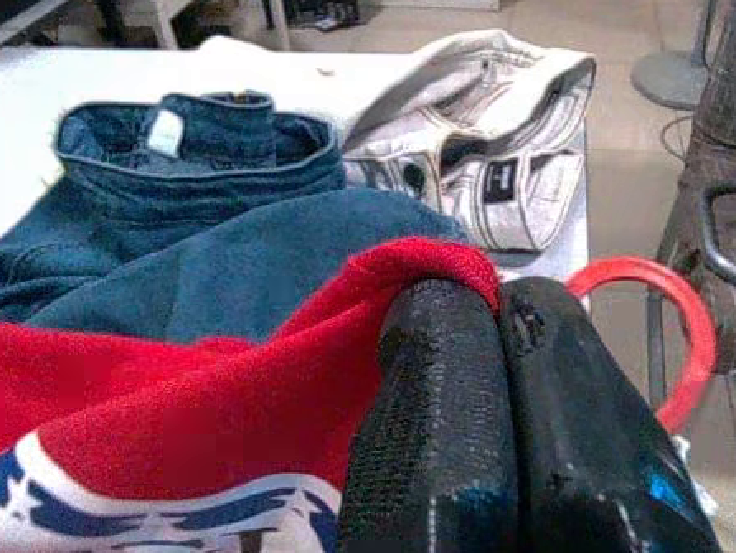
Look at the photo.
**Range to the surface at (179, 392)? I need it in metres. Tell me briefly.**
The surface at (179, 392) is at a depth of 0.116 metres.

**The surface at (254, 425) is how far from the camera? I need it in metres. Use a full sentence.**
The surface at (254, 425) appears at a camera distance of 0.118 metres.

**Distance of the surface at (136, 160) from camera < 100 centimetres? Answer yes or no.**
yes

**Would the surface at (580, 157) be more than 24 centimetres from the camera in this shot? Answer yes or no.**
yes

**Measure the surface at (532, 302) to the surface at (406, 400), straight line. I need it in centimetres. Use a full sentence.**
The vector from the surface at (532, 302) to the surface at (406, 400) has a length of 2.4 centimetres.

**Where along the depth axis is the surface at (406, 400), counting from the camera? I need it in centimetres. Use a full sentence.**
The distance between the lens and the surface at (406, 400) is 6.6 centimetres.

